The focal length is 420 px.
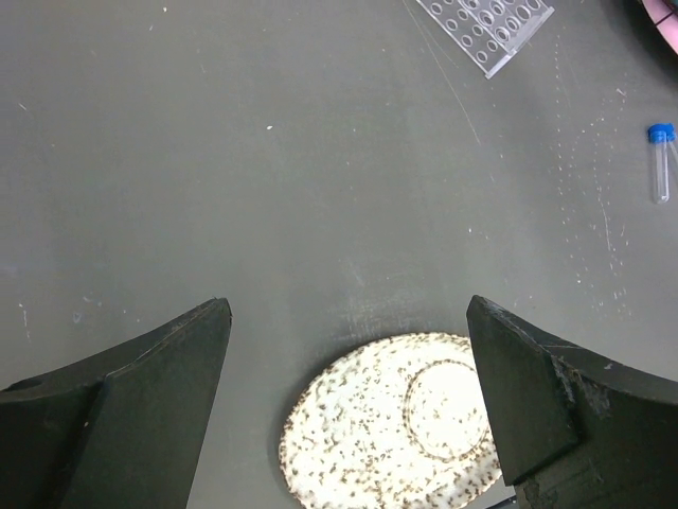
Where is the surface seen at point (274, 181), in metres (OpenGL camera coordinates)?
(-0.047, 0.049, -0.280)

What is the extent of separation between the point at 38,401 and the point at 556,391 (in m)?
0.09

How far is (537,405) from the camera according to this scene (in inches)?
3.70

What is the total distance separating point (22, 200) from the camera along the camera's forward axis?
22.9cm

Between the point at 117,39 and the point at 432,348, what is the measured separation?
0.29 metres

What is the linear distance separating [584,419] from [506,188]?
297 mm

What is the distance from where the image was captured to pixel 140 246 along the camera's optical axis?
0.24 metres

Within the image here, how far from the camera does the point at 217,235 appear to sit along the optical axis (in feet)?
0.85

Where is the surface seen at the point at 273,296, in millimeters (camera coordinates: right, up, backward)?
(-45, -26, -263)

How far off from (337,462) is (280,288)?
11.1 cm

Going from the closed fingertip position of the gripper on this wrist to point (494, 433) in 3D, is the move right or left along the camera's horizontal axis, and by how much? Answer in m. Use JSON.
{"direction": "right", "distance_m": 0.044}

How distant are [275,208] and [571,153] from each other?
282 millimetres

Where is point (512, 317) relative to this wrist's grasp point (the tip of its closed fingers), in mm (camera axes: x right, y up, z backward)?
(49, 1, 27)

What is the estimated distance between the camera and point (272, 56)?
0.983 feet

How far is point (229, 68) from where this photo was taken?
0.29m

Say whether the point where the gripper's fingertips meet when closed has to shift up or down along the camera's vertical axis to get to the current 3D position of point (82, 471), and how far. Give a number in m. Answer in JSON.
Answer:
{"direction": "down", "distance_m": 0.018}

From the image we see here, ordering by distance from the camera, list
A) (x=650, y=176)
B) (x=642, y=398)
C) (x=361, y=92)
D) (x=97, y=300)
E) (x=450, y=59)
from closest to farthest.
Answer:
(x=642, y=398) → (x=97, y=300) → (x=361, y=92) → (x=450, y=59) → (x=650, y=176)

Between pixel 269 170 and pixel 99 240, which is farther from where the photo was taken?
pixel 269 170

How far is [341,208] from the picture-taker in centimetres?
29.2

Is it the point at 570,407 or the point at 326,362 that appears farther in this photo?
the point at 326,362

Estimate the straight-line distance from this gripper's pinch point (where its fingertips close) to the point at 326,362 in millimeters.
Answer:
127

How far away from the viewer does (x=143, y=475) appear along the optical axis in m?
0.09

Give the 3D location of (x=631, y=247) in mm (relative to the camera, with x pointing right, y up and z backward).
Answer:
(265, 7, -378)

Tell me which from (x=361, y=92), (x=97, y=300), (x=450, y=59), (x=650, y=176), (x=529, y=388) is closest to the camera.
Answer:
(x=529, y=388)

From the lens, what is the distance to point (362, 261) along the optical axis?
0.29 meters

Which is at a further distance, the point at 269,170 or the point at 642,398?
the point at 269,170

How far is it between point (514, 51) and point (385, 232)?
18.7 centimetres
